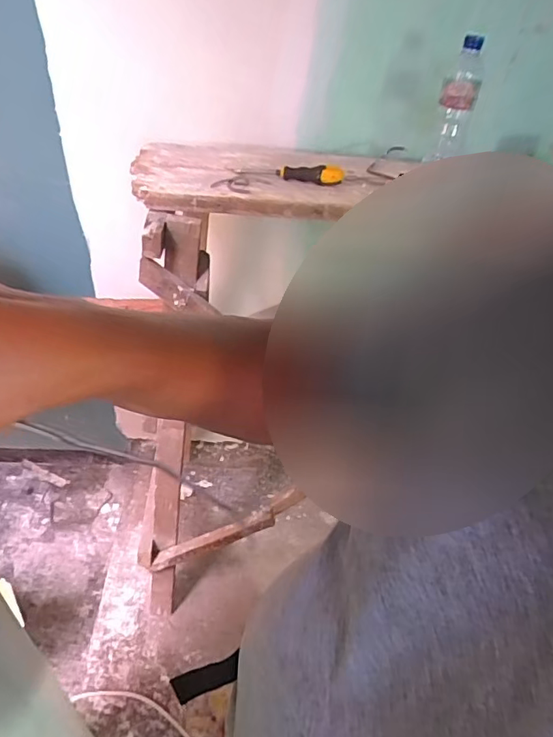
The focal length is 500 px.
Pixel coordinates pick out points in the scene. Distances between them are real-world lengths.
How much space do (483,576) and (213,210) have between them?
2.343ft

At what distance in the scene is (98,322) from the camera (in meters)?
0.24

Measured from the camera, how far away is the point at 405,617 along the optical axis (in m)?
0.26

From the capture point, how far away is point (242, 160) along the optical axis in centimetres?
93.8

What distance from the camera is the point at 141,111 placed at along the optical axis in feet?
3.97

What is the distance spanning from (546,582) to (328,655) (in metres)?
0.16

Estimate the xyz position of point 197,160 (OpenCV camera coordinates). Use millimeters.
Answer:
(-144, -378, 918)

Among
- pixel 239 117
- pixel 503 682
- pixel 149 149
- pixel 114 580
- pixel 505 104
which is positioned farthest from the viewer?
pixel 114 580

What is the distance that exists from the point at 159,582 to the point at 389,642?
1.21 meters

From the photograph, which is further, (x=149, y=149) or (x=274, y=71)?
(x=274, y=71)

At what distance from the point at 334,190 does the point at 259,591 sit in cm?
110.9

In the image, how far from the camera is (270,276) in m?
1.34

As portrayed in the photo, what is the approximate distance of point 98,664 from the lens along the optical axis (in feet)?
4.19

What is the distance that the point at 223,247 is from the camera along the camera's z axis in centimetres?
121.3

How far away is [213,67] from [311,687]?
107.0cm

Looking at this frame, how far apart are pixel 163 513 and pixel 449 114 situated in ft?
3.32

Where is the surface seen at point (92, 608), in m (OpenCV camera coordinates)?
(-0.552, 0.722, 1.516)

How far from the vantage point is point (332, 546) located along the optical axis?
14.48 inches

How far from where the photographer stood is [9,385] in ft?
0.66

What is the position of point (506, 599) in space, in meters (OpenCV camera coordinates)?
(0.098, 0.099, 0.216)

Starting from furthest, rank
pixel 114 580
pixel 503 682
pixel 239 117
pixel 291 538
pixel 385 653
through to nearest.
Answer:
pixel 291 538, pixel 114 580, pixel 239 117, pixel 385 653, pixel 503 682

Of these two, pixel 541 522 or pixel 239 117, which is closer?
pixel 541 522
